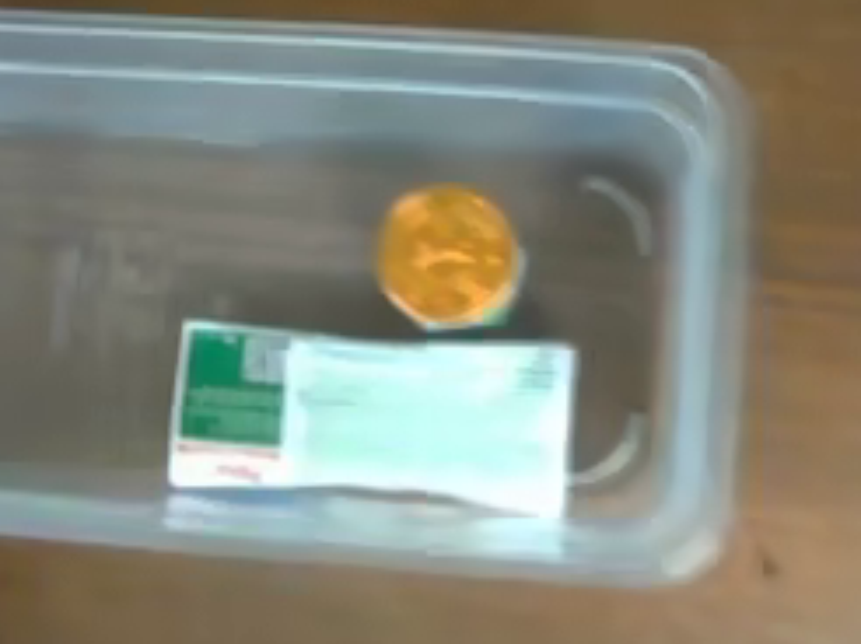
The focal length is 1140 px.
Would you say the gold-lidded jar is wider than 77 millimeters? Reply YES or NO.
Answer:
NO
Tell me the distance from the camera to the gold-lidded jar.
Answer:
Somewhere near 327 millimeters.
